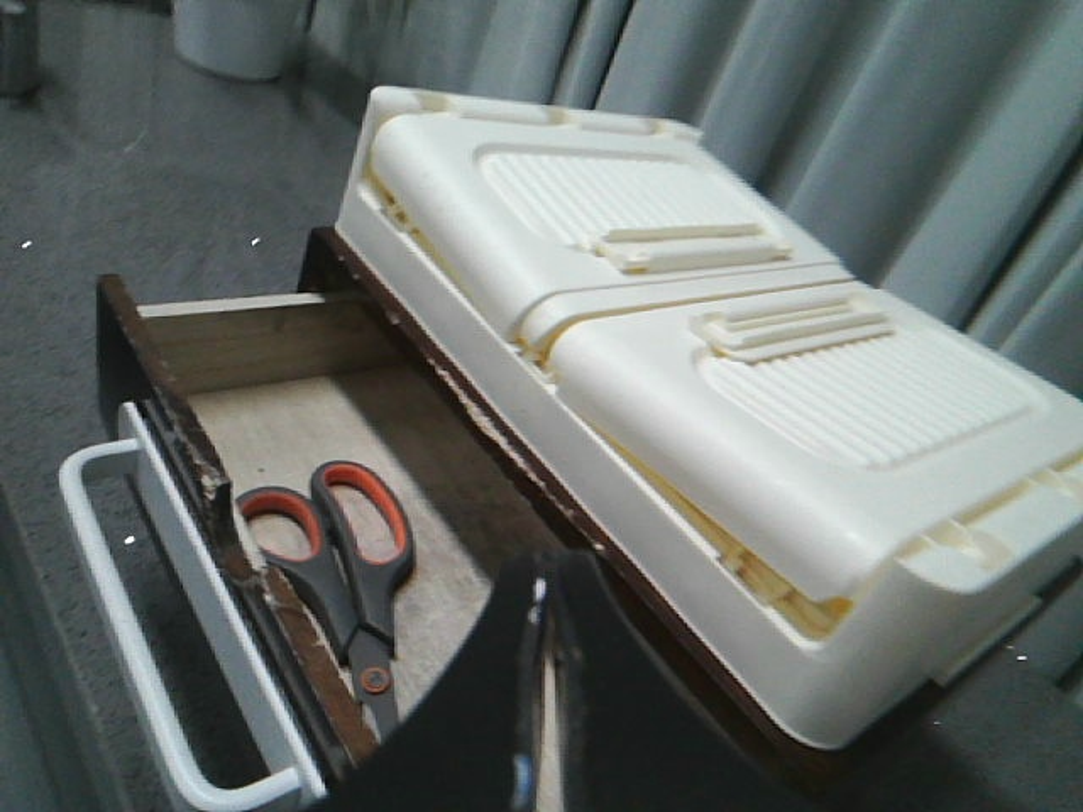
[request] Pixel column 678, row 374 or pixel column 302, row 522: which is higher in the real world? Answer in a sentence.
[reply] It's pixel column 678, row 374.
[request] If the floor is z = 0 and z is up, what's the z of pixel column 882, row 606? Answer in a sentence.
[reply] It's 263 millimeters up.
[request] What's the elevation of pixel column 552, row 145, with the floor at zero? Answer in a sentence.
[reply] It's 271 millimeters up.
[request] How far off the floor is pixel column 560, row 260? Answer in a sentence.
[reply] It's 261 millimeters up.
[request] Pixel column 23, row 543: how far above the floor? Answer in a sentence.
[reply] It's 0 millimeters up.
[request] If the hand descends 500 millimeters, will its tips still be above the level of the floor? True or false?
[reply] False.
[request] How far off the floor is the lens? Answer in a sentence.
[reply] It's 403 millimeters up.
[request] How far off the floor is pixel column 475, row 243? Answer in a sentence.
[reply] Its height is 256 millimeters.
